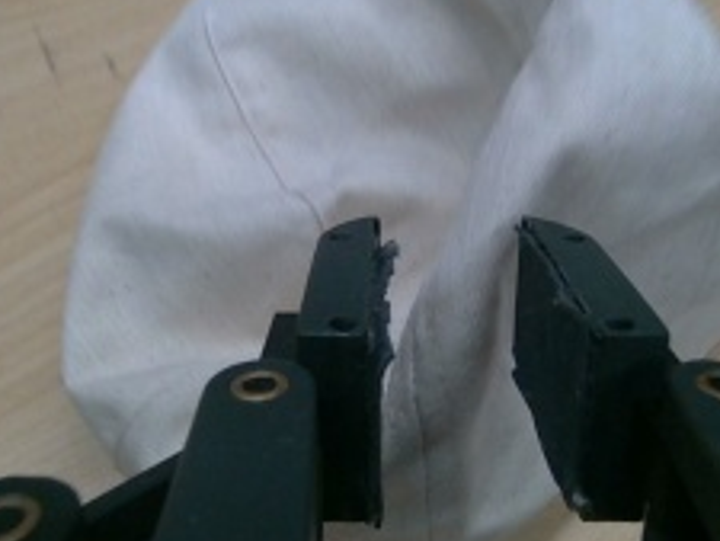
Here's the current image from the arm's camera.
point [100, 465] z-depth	0.196 metres.
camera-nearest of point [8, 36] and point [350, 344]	Point [350, 344].
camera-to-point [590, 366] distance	0.075 metres.
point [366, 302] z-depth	0.083 metres.
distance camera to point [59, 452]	0.198 metres.
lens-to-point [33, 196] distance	0.240 metres.
